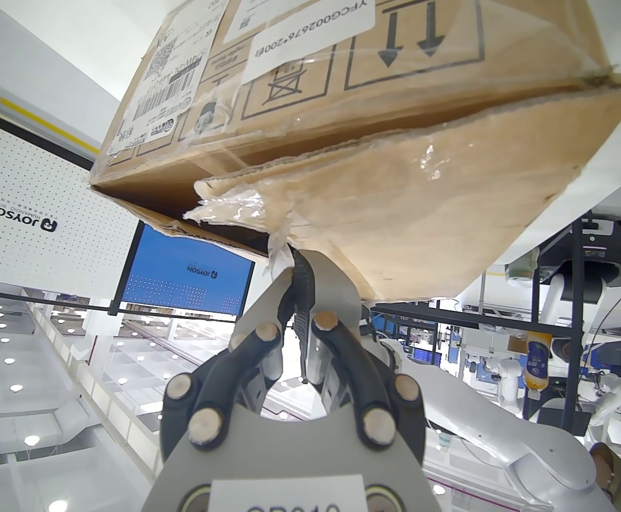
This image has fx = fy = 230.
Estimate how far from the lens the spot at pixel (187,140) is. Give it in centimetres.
9.3
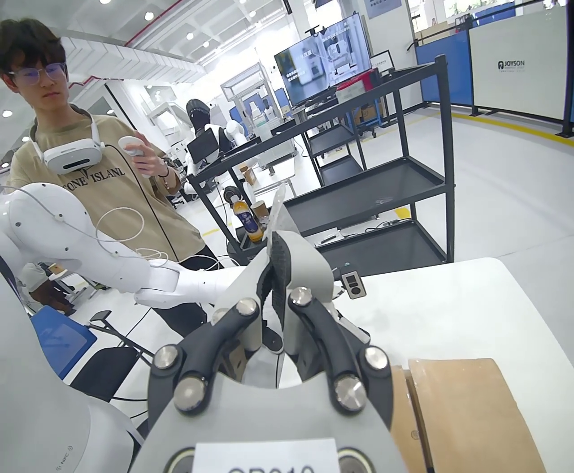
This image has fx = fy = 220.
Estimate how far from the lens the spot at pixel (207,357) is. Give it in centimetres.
6.7
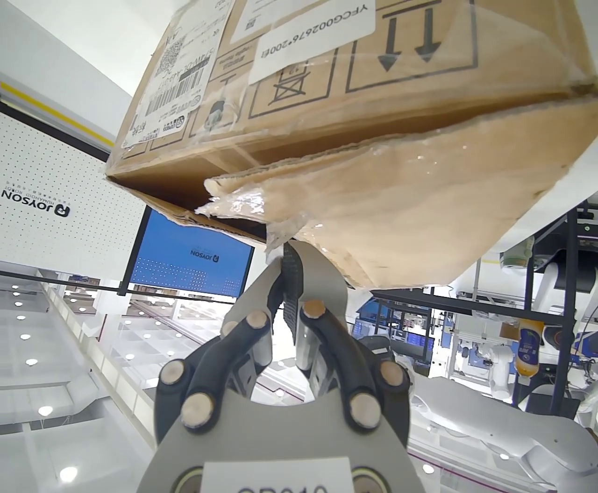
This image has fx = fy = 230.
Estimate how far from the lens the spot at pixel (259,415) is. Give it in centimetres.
5.6
